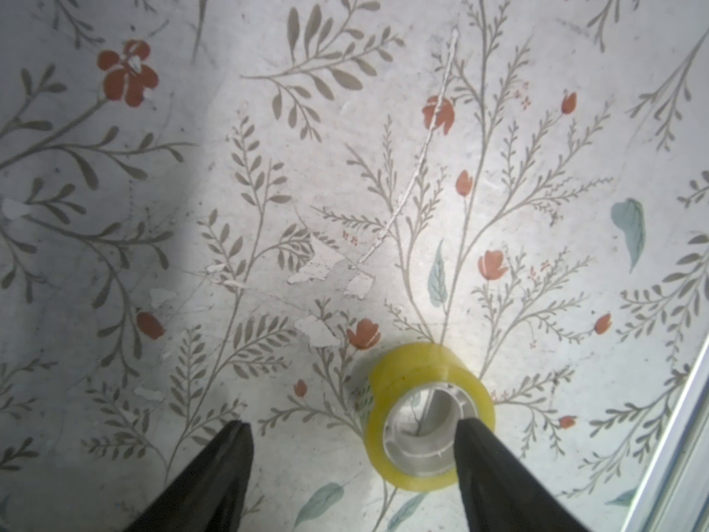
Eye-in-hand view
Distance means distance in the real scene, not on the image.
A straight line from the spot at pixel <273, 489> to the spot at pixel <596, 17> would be 21 cm long.
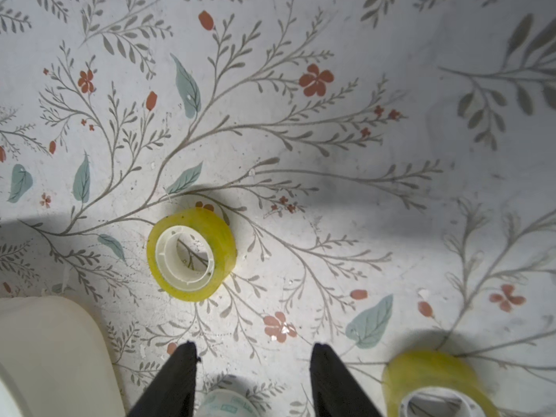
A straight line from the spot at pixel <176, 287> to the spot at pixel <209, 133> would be 8 cm long.
